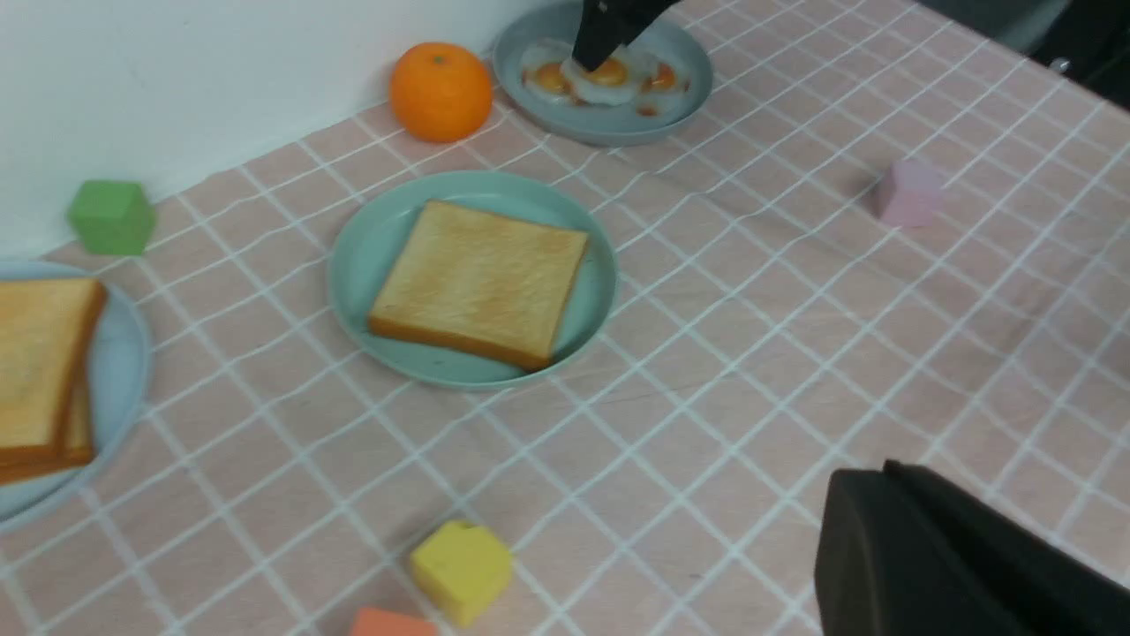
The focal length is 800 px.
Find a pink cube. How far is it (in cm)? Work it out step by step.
Position in the image: (907, 193)
Edges: (908, 159), (908, 226)
Size in pixels = 226 - 159 = 67 px
Real size ≈ 5.2 cm
Depth = focal length · real size / size in pixels = 800 · 5.2 / 67 = 62.1 cm
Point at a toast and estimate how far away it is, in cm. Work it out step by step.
Position in the image: (472, 297)
Edges: (394, 263), (565, 303)
Size in pixels = √((565 - 394)² + (303 - 263)²) = 176 px
Real size ≈ 12.1 cm
Depth = focal length · real size / size in pixels = 800 · 12.1 / 176 = 55.0 cm
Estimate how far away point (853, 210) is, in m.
0.656
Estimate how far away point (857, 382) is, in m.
0.538
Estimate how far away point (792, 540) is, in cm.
45.6
